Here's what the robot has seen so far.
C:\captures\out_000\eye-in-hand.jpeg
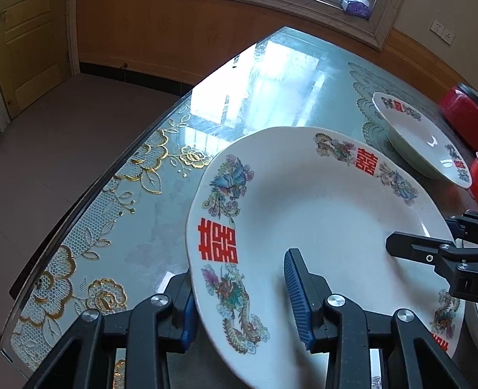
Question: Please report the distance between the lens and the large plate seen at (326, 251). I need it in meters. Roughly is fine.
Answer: Estimated at 0.15 m.

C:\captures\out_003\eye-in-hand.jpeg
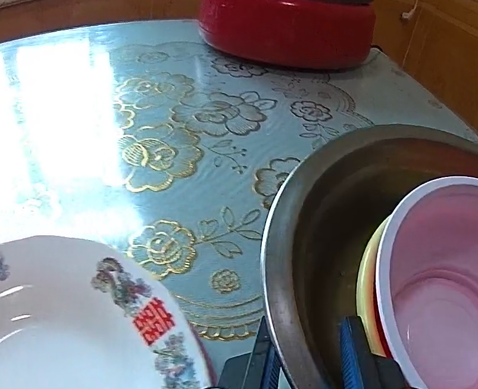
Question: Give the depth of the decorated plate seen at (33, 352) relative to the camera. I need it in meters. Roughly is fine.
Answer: The depth is 0.18 m.

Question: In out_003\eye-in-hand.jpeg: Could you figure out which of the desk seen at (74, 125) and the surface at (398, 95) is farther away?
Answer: The more distant is the surface at (398, 95).

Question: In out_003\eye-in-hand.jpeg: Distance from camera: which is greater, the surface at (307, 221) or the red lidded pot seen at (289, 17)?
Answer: My answer is the red lidded pot seen at (289, 17).

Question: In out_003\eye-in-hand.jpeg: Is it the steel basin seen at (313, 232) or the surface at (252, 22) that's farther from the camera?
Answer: The surface at (252, 22) is more distant.

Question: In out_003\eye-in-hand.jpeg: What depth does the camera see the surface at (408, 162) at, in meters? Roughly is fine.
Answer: 0.17 m from the camera.

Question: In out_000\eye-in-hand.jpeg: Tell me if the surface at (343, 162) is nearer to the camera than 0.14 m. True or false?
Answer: False.

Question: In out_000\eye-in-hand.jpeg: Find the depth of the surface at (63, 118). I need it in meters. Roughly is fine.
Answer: The depth is 1.38 m.

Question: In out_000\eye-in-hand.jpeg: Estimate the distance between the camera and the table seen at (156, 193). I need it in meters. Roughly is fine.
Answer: Its depth is about 0.16 m.

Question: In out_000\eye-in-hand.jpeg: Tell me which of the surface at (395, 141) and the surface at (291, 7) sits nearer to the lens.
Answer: The surface at (395, 141) is nearer the lens.

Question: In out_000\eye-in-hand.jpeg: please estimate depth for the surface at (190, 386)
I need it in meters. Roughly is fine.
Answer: The surface at (190, 386) sits about 0.09 m away.

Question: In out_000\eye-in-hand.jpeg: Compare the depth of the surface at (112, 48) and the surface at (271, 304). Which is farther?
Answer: That's the surface at (112, 48).

